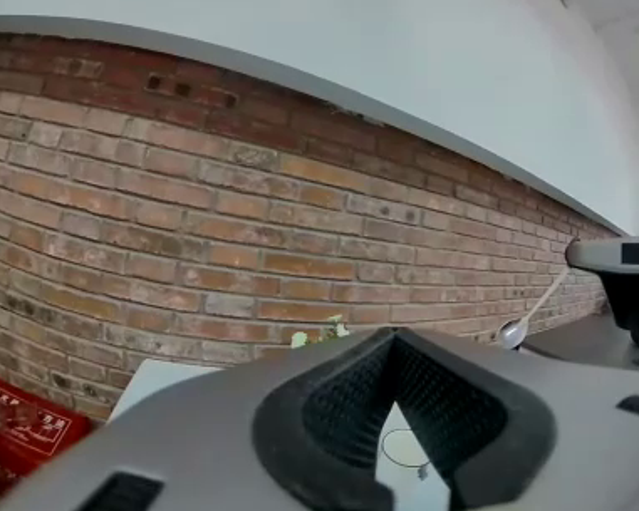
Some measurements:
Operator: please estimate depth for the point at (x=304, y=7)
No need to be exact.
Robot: ~389 mm.
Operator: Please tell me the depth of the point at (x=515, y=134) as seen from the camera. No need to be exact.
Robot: ~581 mm.
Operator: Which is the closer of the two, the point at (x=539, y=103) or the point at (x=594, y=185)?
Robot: The point at (x=539, y=103).
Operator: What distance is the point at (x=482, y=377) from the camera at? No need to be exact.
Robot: ~64 mm.
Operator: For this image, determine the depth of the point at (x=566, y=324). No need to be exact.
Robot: ~1026 mm.
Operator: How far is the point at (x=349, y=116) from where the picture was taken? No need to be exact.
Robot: ~595 mm.
